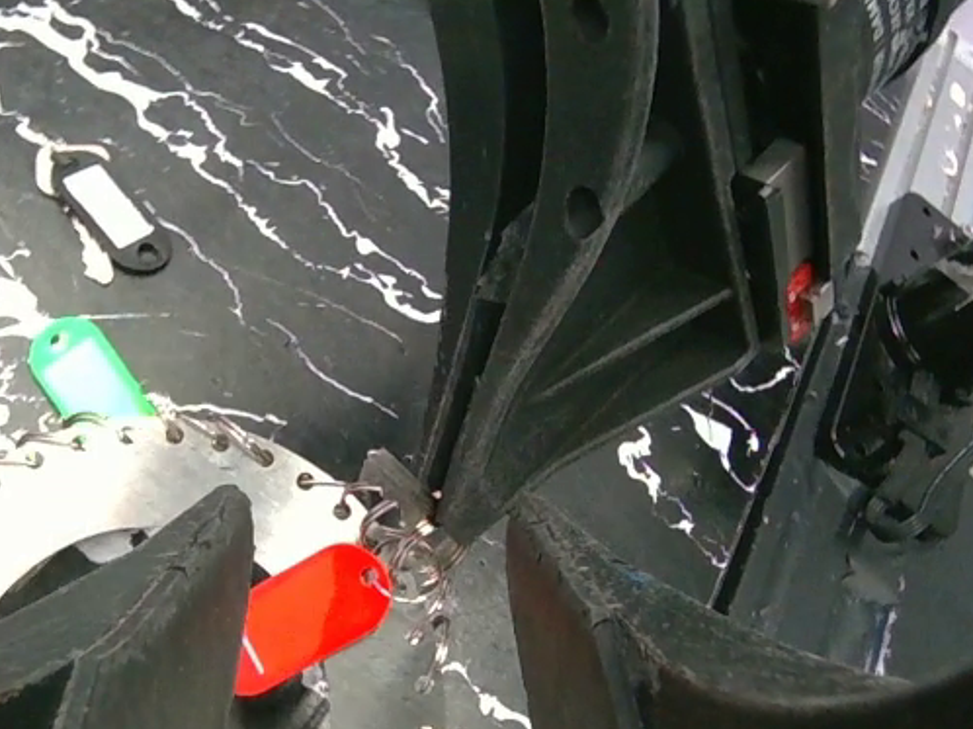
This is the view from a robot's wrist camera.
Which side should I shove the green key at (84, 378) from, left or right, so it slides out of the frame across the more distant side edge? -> Left.
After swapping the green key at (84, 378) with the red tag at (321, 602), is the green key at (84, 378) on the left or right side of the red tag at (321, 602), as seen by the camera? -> Right.
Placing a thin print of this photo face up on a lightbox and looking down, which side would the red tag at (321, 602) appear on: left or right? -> Left.
